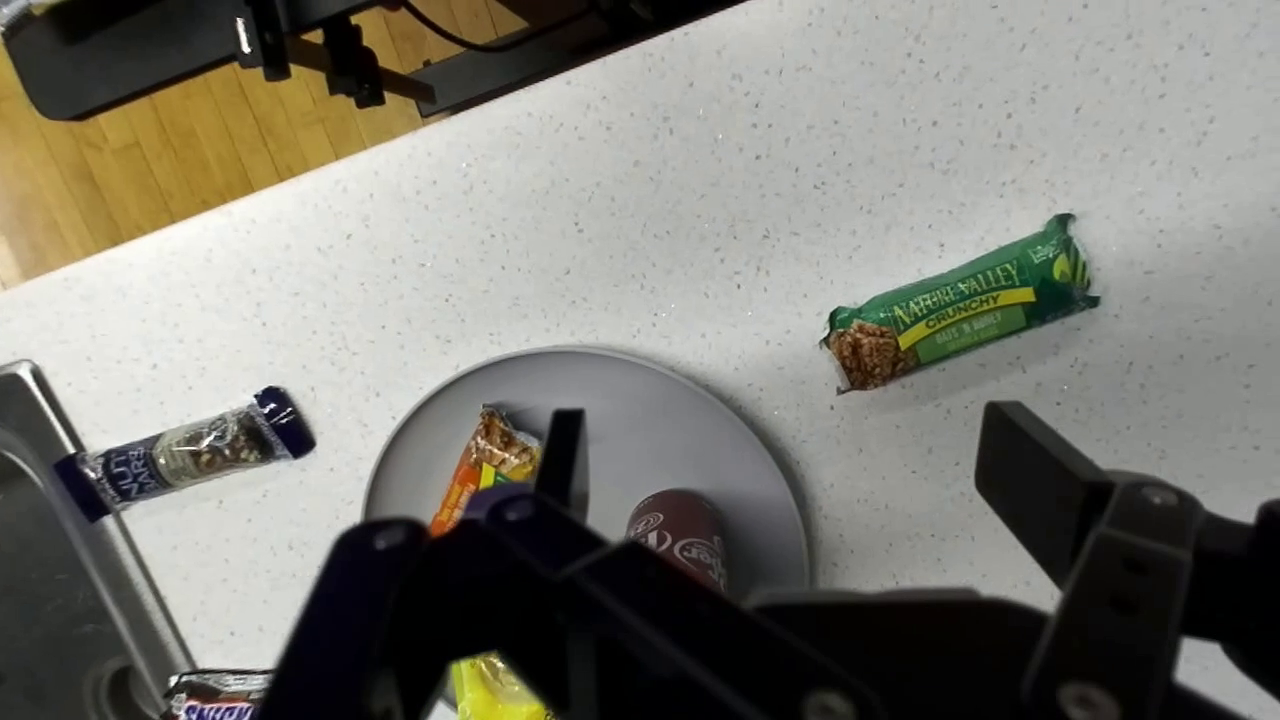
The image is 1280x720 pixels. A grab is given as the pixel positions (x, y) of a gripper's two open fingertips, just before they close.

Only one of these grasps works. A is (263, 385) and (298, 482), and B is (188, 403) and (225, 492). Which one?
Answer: B

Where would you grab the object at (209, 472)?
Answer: [[163, 413], [203, 496]]

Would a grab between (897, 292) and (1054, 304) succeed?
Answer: No

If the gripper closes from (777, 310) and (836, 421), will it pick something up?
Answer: No

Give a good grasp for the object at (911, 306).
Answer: [[929, 251], [973, 361]]

